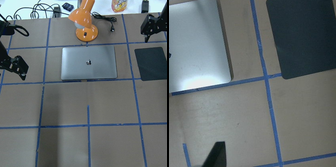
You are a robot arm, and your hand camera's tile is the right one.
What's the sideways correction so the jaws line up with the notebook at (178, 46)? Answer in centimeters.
left: 23.8 cm
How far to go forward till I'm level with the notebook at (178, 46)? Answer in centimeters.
32.2 cm
